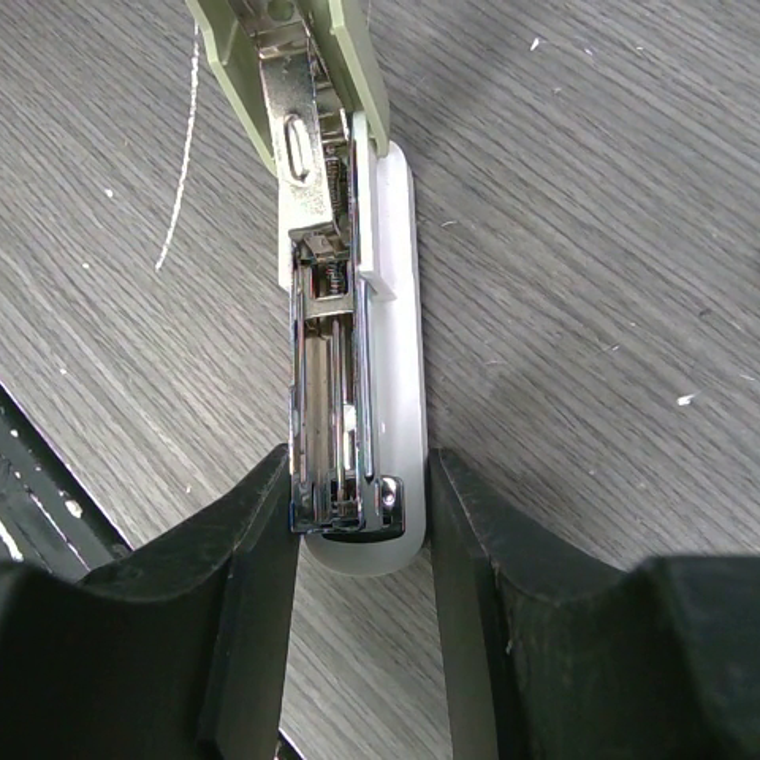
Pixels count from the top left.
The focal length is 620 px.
How far is the stapler at (293,64) from the end of the gripper fingers?
Options: 6cm | 9cm | 4cm | 14cm
Answer: 9cm
